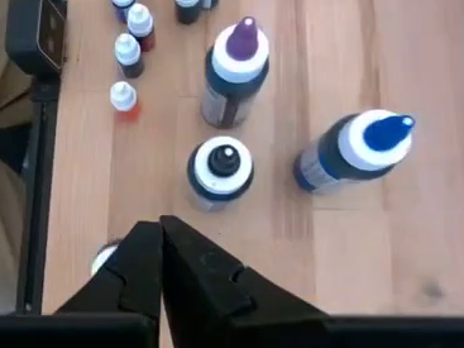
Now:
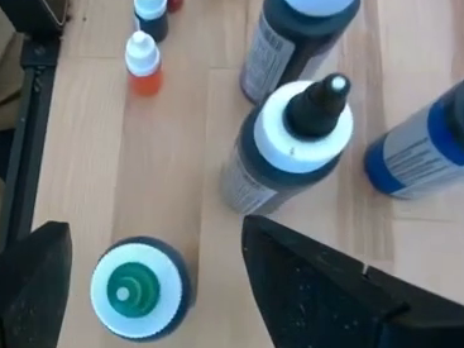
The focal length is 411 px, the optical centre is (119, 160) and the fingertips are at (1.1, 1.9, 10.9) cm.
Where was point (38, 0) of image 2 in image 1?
[42, 56]
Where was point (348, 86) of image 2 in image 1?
[235, 151]
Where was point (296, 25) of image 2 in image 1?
[225, 87]
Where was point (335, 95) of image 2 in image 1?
[229, 157]
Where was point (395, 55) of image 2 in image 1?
[318, 80]
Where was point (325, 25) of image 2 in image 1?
[244, 87]
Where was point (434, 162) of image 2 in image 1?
[325, 175]
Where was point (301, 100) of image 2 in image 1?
[215, 157]
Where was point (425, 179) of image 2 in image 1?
[325, 184]
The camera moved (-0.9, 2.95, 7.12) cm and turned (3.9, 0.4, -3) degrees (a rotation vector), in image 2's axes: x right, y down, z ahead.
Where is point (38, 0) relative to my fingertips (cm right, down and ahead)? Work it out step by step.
Match in image 1: (42, 56)
Lens distortion: small
With the camera's turn undone = (42, 56) rotated by (-3.9, -0.4, 3) degrees = (45, 81)
Parallax in y = 81 - 0 = 81 px
Pixels from centre = 81 - 160 = -79 px
Depth = (focal length × move down - pixels from centre × move ahead) / parallax = (411 × 2.95 - (-79) × 7.12) / 81 = (1212.45 - (-562.48)) / 81 = 1774.93 / 81 = 21.9 cm
Right of the camera = (x - centre x) × depth / focal length = (38 - 119) × 21.9 / 411 = -4.3 cm
Down from the camera = (y - centre y) × depth / focal length = (0 - 160) × 21.9 / 411 = -8.5 cm
From the fingertips = (right, down, depth) - fingertips = (-4.3, -8.5, 21.9) - (1.1, 1.9, 10.9) = (-5.4, -10.4, 11.0) cm
Between the fingers? no
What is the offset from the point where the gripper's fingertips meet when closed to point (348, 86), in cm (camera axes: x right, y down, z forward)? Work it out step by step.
Match in image 1: (235, 151)
Lens distortion: small
With the camera's turn undone = (235, 151) rotated by (-3.9, -0.4, 3) degrees = (232, 185)
Parallax in x = 232 - 348 = -116 px
Pixels from centre = 232 - 119 = 113 px
Depth = (focal length × move right - pixels from centre × move ahead) / parallax = (411 × (-0.9) - 113 × 7.12) / (-116) = (-369.9 - 804.56) / (-116) = -1174.46 / (-116) = 10.1 cm
Right of the camera = (x - centre x) × depth / focal length = (348 - 119) × 10.1 / 411 = 5.6 cm
Down from the camera = (y - centre y) × depth / focal length = (86 - 160) × 10.1 / 411 = -1.8 cm
From the fingertips = (right, down, depth) - fingertips = (5.6, -1.8, 10.1) - (1.1, 1.9, 10.9) = (4.5, -3.7, -0.8) cm
Between the fingers? no
